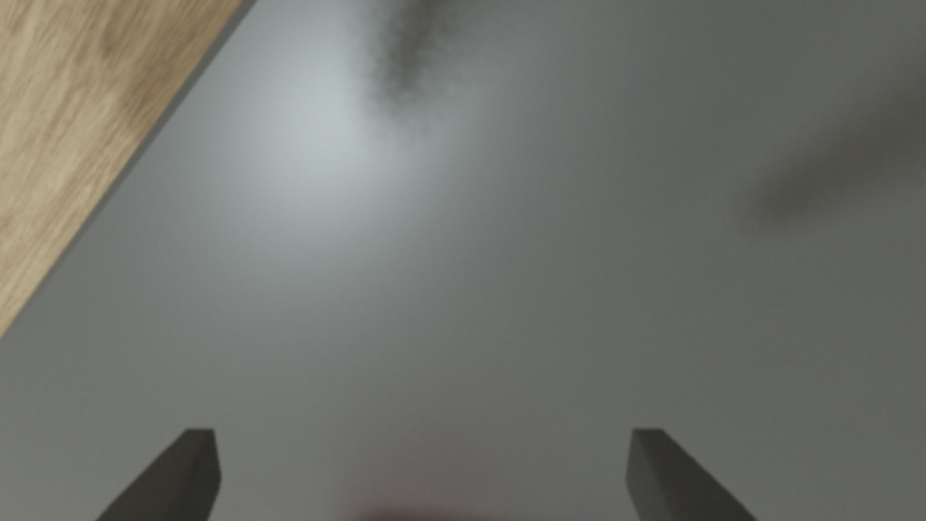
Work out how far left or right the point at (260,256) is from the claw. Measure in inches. left by 1.4 in
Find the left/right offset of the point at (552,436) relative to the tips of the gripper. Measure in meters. right by 0.034 m
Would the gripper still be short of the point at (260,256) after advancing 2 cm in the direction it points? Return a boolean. true
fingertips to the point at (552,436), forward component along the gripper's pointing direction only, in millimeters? 53 mm
